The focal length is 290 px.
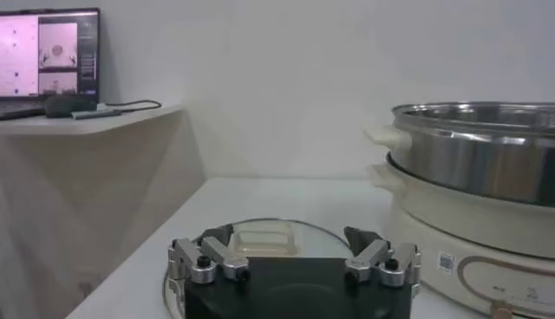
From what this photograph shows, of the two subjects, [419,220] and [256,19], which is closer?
[419,220]

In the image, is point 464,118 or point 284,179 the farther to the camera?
point 284,179

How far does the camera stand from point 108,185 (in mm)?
904

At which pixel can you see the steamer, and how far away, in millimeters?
(486, 147), 286 millimeters

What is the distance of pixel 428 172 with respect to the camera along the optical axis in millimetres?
337

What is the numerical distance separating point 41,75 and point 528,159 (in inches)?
41.26

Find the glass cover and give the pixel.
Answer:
[270,238]

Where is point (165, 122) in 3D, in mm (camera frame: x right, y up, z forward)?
(-323, 119, 821)

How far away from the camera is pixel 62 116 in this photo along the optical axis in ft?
1.76

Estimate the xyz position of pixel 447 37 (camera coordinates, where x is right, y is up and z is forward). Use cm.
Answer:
(38.8, 29.0, 65.0)

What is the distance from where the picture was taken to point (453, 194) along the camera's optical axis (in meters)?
0.31

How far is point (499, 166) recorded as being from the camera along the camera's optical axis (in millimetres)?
281

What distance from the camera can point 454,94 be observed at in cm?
67.6

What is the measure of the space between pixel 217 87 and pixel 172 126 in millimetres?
180

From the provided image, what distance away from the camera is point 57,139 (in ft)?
2.95

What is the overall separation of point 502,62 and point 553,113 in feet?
0.84

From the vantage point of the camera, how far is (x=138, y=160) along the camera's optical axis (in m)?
0.86

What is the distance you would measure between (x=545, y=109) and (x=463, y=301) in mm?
345
